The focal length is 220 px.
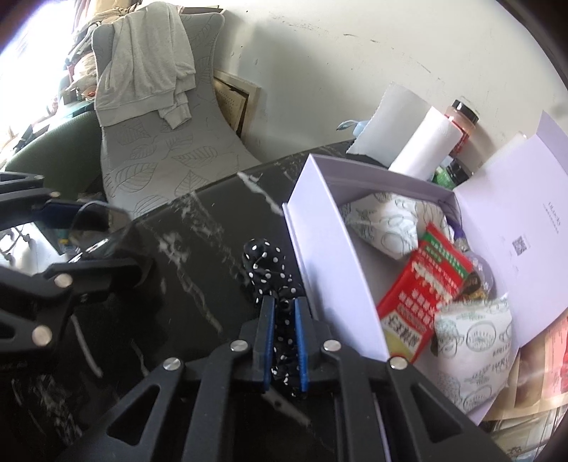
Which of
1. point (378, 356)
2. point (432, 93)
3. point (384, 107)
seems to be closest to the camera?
point (378, 356)

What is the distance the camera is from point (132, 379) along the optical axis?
0.290 feet

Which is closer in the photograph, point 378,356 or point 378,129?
point 378,356

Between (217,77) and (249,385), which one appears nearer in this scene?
(249,385)

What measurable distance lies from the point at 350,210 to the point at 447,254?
0.308ft

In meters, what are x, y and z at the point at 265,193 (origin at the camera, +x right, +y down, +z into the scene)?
(-0.016, -0.048, 0.195)

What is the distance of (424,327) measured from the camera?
4.98 inches

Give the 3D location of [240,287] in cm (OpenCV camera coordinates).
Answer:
(-2.8, 2.8, 14.2)

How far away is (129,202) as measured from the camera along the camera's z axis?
459 millimetres

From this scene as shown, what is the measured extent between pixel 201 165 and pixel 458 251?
0.642 m

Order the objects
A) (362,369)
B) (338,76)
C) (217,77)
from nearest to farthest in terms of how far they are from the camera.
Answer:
(362,369), (338,76), (217,77)

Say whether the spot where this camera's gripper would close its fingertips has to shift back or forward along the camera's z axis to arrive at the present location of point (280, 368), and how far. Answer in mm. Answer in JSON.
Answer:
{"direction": "back", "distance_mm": 20}

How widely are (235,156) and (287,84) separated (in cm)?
28.7

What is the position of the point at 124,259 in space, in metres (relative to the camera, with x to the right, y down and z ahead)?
(-0.081, 0.007, 0.090)

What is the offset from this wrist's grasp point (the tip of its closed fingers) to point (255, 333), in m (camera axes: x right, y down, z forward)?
(-0.013, 0.002, -0.040)

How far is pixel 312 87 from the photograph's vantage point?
0.485 meters

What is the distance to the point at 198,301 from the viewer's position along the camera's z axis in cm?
12.9

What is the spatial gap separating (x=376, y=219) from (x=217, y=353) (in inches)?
5.72

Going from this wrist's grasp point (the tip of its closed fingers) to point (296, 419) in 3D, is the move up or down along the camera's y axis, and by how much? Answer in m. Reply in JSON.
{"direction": "down", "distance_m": 0.070}

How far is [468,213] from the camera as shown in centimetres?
20.2

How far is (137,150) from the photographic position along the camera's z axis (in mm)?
498

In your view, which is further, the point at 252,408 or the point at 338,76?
the point at 338,76

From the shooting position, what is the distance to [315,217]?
0.141m

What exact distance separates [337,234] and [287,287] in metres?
0.042

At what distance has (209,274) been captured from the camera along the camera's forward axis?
14.1cm

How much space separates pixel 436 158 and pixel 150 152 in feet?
2.258

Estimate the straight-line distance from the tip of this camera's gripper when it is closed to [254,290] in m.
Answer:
0.024
